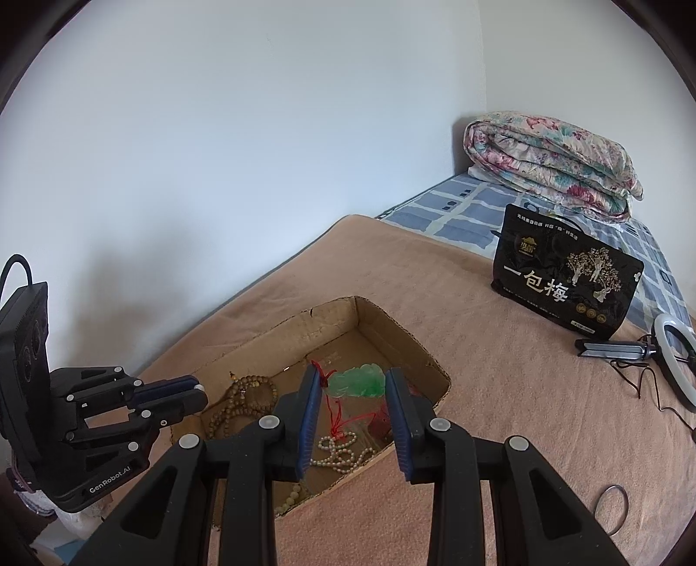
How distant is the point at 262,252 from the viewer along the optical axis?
0.472m

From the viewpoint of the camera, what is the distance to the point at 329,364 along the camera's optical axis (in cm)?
31.8

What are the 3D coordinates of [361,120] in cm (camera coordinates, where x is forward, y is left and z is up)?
(50.0, -2.5, 40.7)

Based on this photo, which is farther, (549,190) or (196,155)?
(549,190)

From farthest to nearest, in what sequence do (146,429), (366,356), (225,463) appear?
1. (366,356)
2. (146,429)
3. (225,463)

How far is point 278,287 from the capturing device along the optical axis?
449mm

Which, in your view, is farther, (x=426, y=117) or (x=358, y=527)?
(x=426, y=117)

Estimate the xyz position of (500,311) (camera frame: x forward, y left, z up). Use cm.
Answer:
(36.4, -23.0, -1.4)

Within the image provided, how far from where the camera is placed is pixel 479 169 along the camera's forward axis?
86.5cm

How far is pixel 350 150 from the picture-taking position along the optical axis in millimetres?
522

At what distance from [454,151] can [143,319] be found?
1.124 metres

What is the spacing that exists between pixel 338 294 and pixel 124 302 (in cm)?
34.7

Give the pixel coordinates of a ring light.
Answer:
(673,364)

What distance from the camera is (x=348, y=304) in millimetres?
328

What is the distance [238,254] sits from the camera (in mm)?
434

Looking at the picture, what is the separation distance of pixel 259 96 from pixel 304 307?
360 millimetres

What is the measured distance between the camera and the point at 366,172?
1.927ft

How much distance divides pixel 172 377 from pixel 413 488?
1.147 feet

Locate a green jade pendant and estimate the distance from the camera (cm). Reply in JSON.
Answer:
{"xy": [357, 383], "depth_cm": 12.6}
